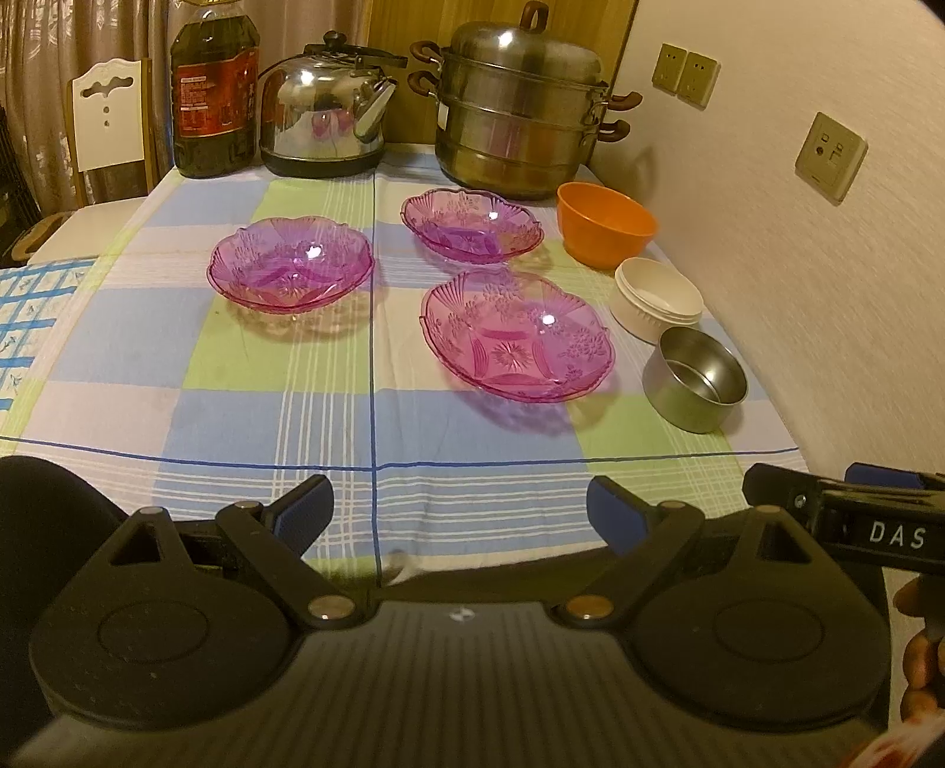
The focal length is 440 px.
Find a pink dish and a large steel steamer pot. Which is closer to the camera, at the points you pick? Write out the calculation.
Pink dish: at (517, 337), depth ≈ 43.5 cm
Large steel steamer pot: at (523, 102), depth ≈ 54.2 cm
Depths: 43.5 < 54.2
Closer: pink dish
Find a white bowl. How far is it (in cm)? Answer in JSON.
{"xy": [654, 283], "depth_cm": 52.0}
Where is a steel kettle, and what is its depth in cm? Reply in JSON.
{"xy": [326, 97], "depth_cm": 55.8}
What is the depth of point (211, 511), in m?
0.270
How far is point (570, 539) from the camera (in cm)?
30.5
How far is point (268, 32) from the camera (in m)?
1.193
